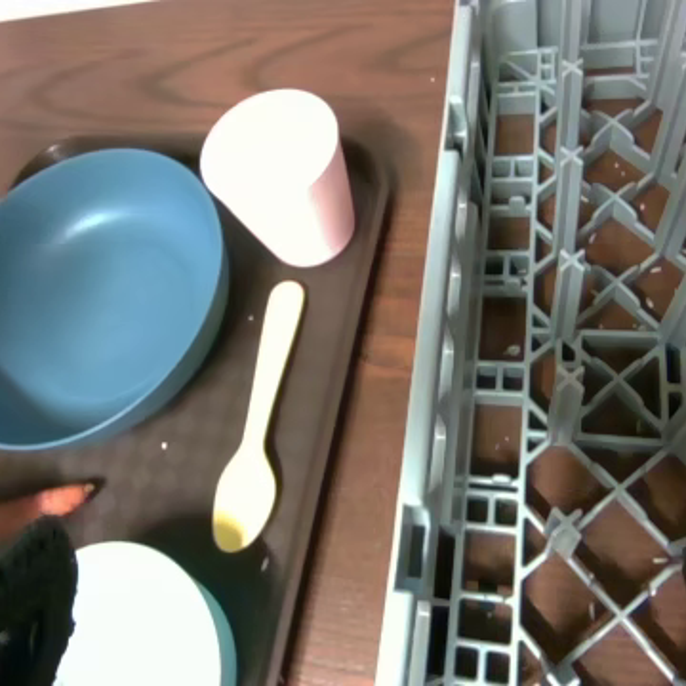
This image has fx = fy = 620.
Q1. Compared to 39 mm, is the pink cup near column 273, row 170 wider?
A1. Yes

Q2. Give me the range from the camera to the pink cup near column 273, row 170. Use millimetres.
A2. 330

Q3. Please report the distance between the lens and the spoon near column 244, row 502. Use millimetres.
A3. 330

